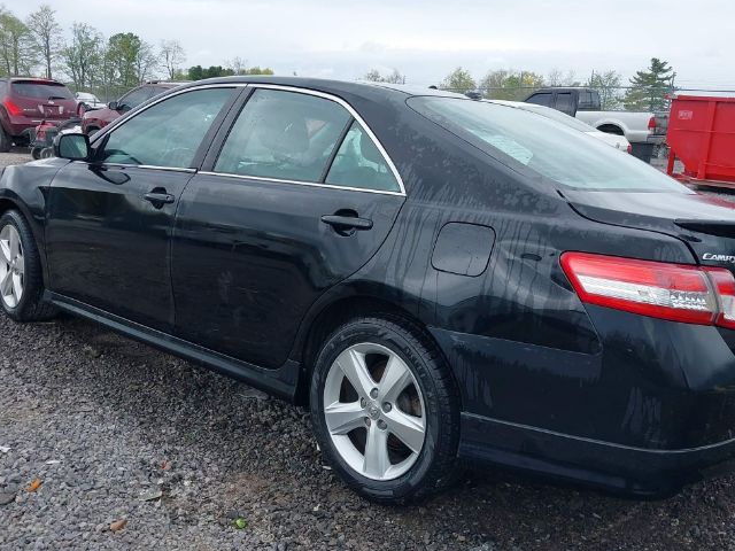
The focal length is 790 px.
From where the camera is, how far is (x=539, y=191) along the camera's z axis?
2.67 metres

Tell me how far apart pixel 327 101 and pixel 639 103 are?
25.0m

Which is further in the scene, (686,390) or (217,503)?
(217,503)

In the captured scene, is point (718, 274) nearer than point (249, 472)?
Yes

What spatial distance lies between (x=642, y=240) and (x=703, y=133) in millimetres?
13575

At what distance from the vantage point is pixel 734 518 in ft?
10.1

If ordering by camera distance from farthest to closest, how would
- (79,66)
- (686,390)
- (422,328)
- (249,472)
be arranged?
1. (79,66)
2. (249,472)
3. (422,328)
4. (686,390)

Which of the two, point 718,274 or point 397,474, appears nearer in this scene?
point 718,274

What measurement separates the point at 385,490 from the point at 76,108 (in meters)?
17.3

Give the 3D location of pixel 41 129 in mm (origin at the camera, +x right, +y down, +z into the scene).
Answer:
(-6874, -3087, 17105)

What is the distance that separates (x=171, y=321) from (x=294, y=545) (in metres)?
1.39

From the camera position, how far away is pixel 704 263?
93.4 inches

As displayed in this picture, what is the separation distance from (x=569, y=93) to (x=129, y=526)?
18983 mm

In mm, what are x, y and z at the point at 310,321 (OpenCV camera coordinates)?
(-224, 184, 3138)

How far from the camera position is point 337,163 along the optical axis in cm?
324

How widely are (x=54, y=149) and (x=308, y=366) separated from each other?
2176mm

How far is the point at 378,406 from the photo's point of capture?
2922 mm

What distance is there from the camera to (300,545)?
9.20 feet

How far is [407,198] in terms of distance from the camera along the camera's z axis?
2929 millimetres

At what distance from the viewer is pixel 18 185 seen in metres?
4.81

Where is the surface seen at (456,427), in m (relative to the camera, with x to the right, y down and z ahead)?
(0.31, 0.53, 2.73)

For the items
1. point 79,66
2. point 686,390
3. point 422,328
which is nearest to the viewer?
point 686,390

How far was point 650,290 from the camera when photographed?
92.6 inches
